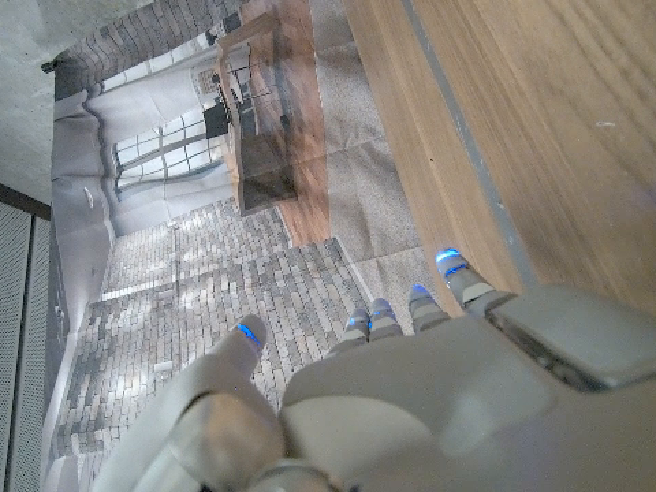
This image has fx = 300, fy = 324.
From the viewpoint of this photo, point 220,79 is 27.3 inches away.
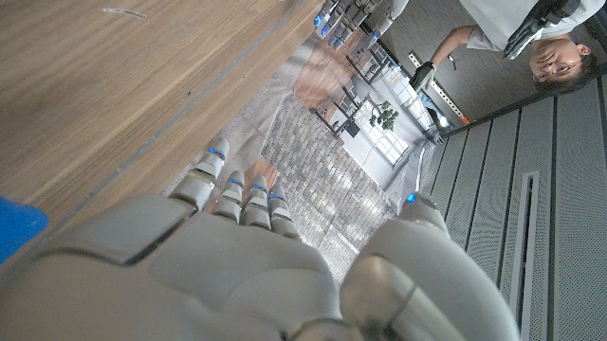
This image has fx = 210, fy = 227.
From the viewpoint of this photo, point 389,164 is 38.4 inches away.
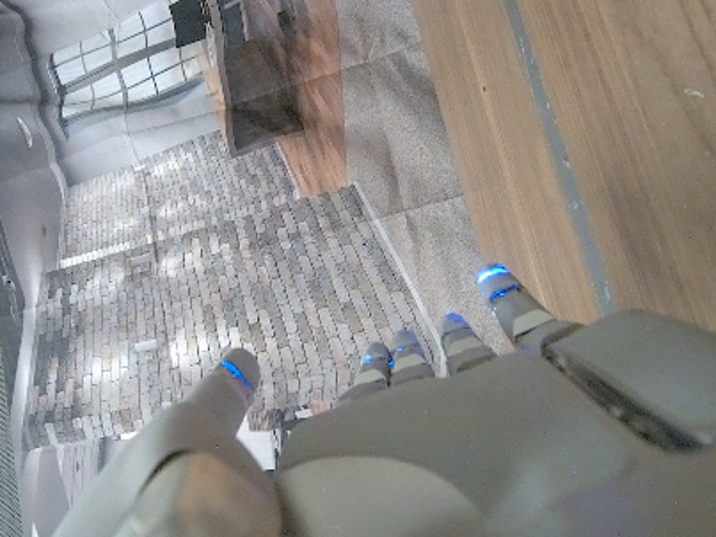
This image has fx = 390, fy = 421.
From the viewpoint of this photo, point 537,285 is 13.7 inches away.
